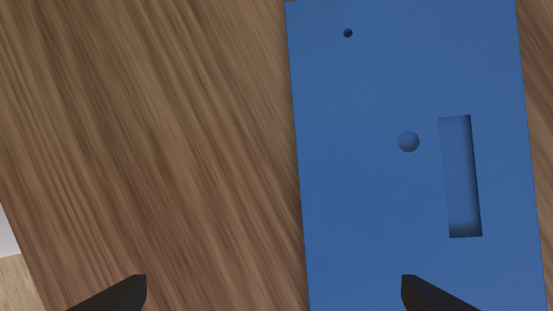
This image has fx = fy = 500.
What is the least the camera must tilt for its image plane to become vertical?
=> 77 deg
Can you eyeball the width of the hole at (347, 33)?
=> 0.4 cm
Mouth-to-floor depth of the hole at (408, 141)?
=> 0.3 cm
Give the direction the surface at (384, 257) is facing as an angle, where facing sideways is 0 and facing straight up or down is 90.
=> 90 deg
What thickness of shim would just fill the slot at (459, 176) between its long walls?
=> 1.3 cm
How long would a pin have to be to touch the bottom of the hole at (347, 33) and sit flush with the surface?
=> 0.5 cm
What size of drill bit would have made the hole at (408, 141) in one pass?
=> 0.9 cm
